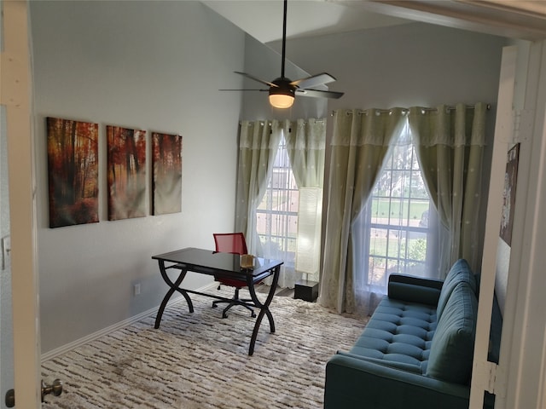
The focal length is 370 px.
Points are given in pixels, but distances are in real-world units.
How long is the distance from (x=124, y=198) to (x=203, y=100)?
5.82ft

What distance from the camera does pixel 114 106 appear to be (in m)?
3.59

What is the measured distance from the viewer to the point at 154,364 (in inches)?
123

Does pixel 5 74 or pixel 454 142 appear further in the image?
pixel 454 142

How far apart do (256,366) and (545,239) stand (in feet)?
8.82

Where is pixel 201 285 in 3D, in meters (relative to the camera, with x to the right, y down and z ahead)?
(-1.00, 1.15, 5.14)

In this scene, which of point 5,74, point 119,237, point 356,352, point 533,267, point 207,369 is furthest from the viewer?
point 119,237

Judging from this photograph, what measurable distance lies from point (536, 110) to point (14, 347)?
1.45 metres

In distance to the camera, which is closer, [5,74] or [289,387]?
[5,74]

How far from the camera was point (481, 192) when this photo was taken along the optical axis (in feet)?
12.6

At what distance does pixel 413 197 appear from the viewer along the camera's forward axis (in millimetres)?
4176

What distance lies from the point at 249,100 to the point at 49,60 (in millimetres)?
2967

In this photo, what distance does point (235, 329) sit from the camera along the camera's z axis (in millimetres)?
3865

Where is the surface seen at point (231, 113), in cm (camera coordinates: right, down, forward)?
(-61, -133, 535)

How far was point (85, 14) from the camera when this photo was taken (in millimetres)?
3229

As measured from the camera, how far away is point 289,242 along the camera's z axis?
5.39 meters

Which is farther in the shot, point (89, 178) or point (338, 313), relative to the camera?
point (338, 313)

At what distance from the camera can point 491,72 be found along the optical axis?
12.3 feet

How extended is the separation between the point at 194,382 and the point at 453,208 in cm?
305

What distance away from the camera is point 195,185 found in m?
4.80

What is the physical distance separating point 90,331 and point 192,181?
2.07 metres

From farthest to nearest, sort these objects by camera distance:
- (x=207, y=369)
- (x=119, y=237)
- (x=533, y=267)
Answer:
1. (x=119, y=237)
2. (x=207, y=369)
3. (x=533, y=267)

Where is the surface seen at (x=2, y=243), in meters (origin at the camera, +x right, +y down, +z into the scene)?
(-0.78, 0.11, 1.06)
